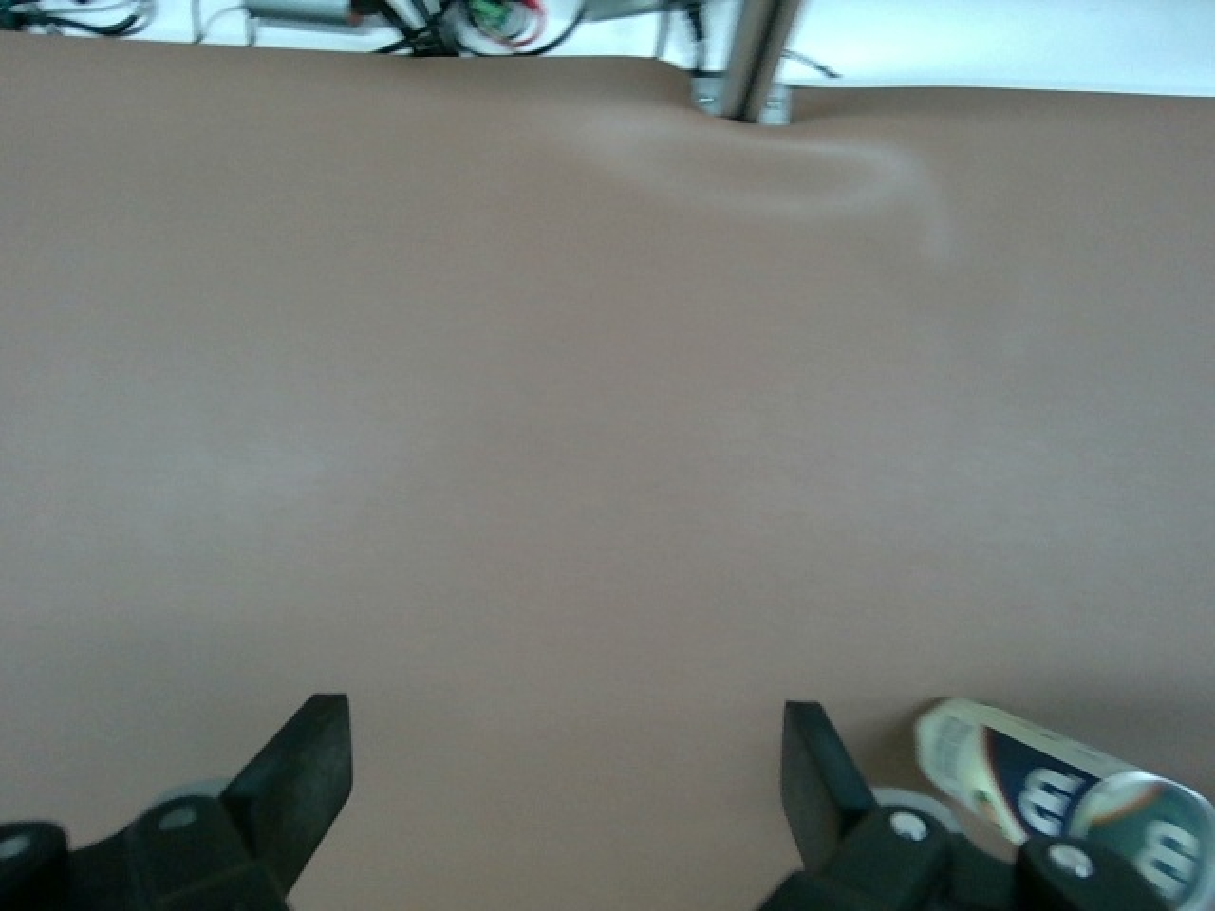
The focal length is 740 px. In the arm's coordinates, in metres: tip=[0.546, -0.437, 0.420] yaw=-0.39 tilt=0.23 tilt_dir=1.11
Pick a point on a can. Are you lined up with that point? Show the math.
Can: pixel (1010, 769)
Going straight down, the gripper lands at: (595, 620)
Gap right in the picture ≈ 0.262 m
Gap up in the picture ≈ -0.092 m
Picture right, in the arm's axes = (cos(yaw), sin(yaw)) = (cos(-0.39), sin(-0.39)) = (0.925, -0.380)
Picture up, in the arm's axes = (-sin(yaw), cos(yaw)) = (0.380, 0.925)
Move = gap right * picture right + gap up * picture up = 0.262 * (0.925, -0.380) + (-0.092) * (0.380, 0.925) = (0.207, -0.185) m
Target = tip + move = (0.546, -0.437) + (0.207, -0.185) = (0.753, -0.622) m
Distance to move = sqrt(0.207^2 + (-0.185)^2) = 0.278 m
Lined up (within 0.02 m)? 0.278 >= 0.02, so no
